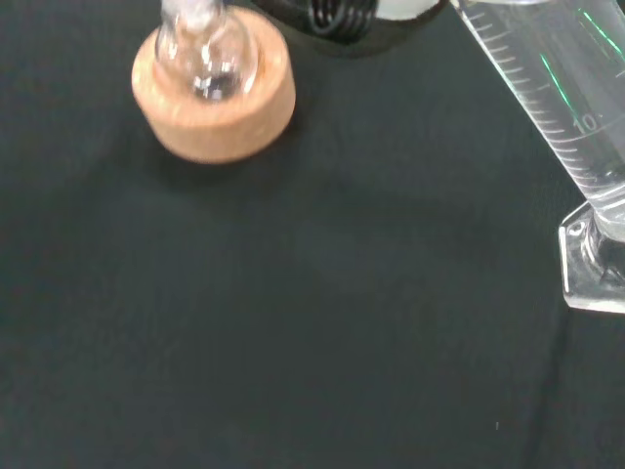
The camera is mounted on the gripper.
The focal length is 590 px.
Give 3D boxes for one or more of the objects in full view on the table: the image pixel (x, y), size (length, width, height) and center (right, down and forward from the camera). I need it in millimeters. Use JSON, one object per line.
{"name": "round wooden stand", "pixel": [237, 127], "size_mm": [77, 63, 34], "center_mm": [-48, -72, 307]}

